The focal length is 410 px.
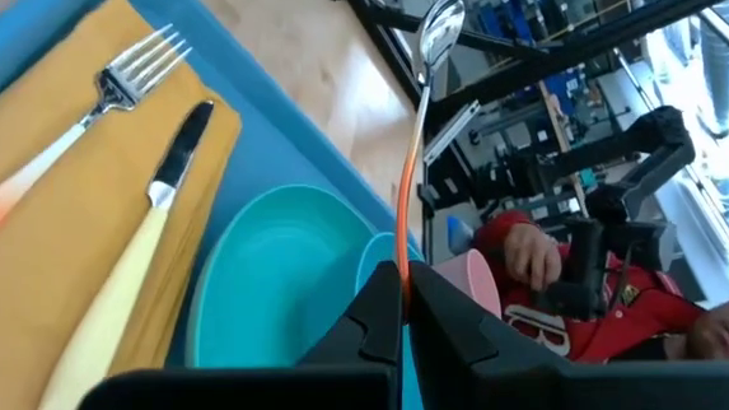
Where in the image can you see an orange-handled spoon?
(405, 204)

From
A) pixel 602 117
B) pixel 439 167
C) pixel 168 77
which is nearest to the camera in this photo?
pixel 168 77

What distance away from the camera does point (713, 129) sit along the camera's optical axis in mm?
3891

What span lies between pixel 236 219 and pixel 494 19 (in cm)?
569.0

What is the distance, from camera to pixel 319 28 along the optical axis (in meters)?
0.527

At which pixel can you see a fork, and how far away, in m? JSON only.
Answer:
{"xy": [127, 78], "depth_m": 0.245}

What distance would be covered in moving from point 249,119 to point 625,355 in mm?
584

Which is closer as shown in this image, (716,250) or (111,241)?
(111,241)

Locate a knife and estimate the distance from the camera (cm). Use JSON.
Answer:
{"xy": [140, 250], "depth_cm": 21.7}

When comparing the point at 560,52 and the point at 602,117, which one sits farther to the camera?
the point at 602,117

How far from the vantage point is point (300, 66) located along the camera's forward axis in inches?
17.88

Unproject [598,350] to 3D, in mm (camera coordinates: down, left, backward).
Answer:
(206, -331, -583)

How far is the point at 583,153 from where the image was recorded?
2.692ft

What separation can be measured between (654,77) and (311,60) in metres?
5.220

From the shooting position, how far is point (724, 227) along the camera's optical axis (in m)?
3.784

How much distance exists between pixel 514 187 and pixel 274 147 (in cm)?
69.5

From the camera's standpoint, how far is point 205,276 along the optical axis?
217mm

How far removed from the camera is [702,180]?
3.942 meters

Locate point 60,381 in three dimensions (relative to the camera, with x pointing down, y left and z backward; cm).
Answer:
(7.5, 13.0, -17.3)

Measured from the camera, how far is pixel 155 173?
0.800ft
